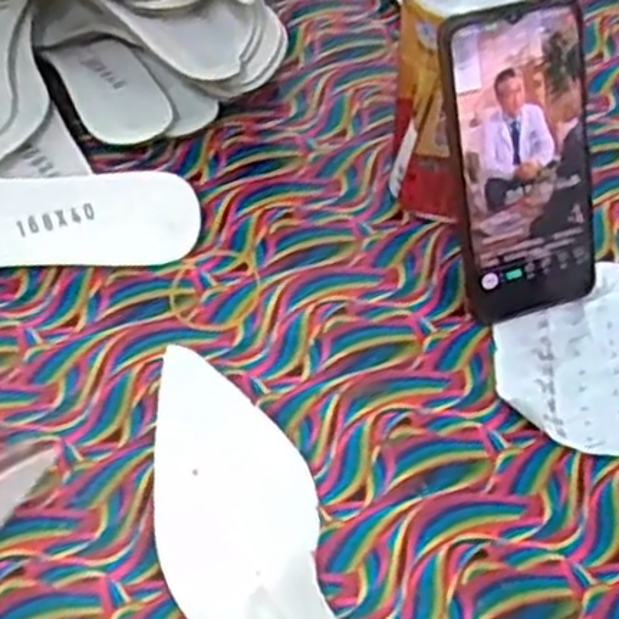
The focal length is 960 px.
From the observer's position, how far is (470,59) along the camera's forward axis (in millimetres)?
479

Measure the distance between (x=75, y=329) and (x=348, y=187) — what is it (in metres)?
0.19

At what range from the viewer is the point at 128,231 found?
56.8 centimetres

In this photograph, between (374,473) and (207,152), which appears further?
(207,152)

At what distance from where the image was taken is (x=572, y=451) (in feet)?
1.59

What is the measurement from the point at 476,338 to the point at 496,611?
158mm

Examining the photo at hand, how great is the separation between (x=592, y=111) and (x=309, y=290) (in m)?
0.25

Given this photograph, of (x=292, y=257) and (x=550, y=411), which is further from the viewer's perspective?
(x=292, y=257)

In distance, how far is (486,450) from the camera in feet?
1.59

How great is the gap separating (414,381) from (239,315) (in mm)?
107

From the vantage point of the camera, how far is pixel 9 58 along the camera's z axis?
2.100ft

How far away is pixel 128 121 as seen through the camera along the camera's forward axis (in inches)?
23.88

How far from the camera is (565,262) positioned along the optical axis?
0.53 meters

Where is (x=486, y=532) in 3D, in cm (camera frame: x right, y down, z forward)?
(8.6, 10.8, 46.0)

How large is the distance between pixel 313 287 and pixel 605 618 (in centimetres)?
24.2

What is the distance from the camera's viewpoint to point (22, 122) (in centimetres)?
61.7

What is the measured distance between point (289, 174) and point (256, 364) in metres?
0.15

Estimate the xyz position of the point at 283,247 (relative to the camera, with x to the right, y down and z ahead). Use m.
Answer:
(-0.015, -0.037, 0.578)

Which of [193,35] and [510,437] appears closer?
[510,437]

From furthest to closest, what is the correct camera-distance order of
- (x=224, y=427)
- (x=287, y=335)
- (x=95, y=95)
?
(x=95, y=95)
(x=287, y=335)
(x=224, y=427)

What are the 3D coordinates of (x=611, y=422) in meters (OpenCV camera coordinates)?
(0.160, 0.060, 0.499)

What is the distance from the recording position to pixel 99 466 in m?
0.49

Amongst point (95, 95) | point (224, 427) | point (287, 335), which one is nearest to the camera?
point (224, 427)
